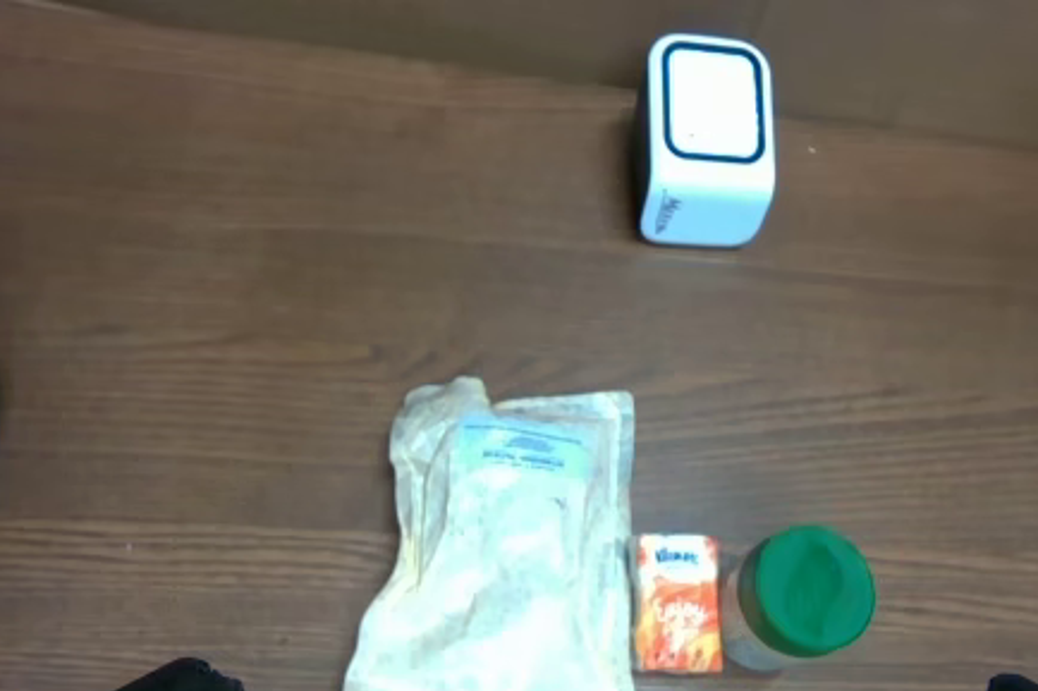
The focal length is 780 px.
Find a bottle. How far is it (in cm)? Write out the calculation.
Pixel: (797, 596)
Edge pixels: (723, 617), (870, 574)
Span in the image = sqrt((870 - 723)^2 + (617 - 574)^2) = 153 px
Physical span ≈ 8.0 cm
Depth = focal length * physical span / span in the image = 780 * 8.0 / 153 = 40.8 cm
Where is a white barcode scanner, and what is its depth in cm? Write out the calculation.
Pixel: (706, 94)
Edge pixels: (637, 139), (773, 139)
Span in the image = 773 - 637 = 136 px
Physical span ≈ 9.3 cm
Depth = focal length * physical span / span in the image = 780 * 9.3 / 136 = 53.3 cm
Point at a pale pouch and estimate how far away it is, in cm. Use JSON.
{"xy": [489, 689], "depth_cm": 40.3}
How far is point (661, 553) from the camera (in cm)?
44.0
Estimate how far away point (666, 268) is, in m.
0.561
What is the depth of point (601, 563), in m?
0.448
